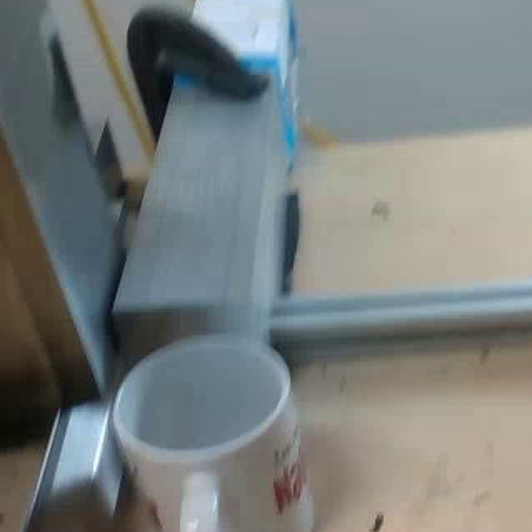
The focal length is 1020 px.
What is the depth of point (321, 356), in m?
0.61
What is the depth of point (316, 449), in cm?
56.0
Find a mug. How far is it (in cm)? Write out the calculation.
Pixel: (217, 456)
Edge pixels: (155, 508), (299, 435)
Apparent span = sqrt((299 - 155)**2 + (508 - 435)**2) = 161 px
Real span ~ 7.3 cm
Distance = focal length * real span / apparent span = 1020 * 7.3 / 161 = 46.2 cm
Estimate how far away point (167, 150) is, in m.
0.68
